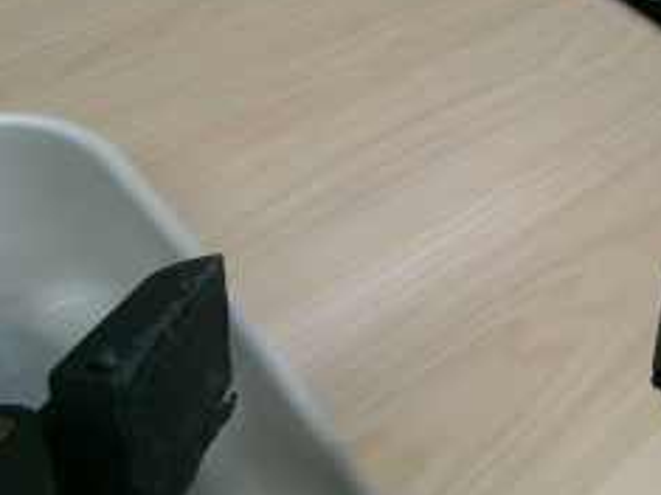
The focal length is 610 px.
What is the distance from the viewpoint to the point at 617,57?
0.348 m

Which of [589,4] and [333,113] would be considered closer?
[333,113]

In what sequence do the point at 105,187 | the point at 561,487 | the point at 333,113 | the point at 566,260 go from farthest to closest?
the point at 333,113 > the point at 566,260 > the point at 561,487 > the point at 105,187

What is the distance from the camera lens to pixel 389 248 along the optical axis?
275 mm

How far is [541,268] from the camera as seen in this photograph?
0.275 m

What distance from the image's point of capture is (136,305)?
0.260ft

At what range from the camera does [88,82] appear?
30.9 centimetres

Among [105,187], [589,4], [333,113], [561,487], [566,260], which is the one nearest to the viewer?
[105,187]

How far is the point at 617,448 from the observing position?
0.237m

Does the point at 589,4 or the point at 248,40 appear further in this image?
the point at 589,4

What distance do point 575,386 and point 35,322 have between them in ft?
0.713

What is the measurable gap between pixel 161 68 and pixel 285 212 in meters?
0.104

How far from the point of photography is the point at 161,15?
0.335 m

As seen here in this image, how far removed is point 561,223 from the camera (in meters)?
0.288

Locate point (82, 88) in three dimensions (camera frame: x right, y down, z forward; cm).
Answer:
(-11.8, -7.6, 30.7)

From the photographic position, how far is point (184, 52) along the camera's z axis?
12.71 inches

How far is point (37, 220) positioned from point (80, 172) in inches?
1.38

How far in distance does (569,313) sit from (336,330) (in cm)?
10.5

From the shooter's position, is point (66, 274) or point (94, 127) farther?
point (94, 127)

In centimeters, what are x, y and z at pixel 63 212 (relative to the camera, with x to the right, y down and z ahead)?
(-8.6, -1.1, 20.8)

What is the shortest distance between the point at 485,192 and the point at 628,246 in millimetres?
74

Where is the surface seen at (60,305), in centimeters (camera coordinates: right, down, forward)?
(-10.3, 2.2, 24.5)

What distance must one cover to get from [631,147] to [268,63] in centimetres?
19.8
